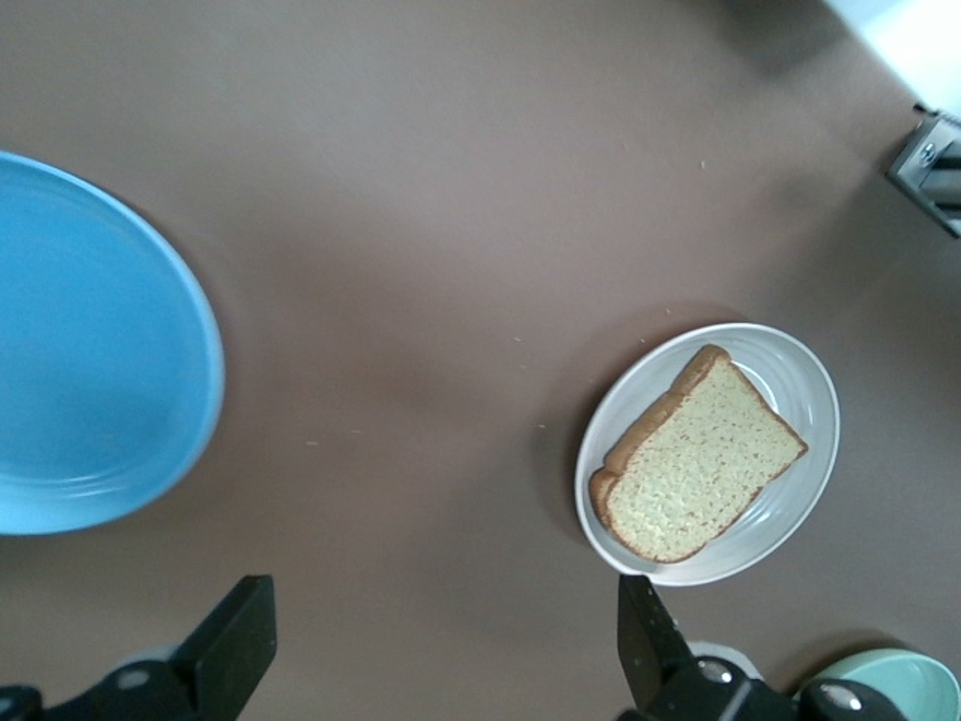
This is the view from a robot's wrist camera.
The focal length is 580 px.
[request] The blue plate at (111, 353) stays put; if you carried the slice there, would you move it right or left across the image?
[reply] Left
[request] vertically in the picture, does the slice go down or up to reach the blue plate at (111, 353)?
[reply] Up
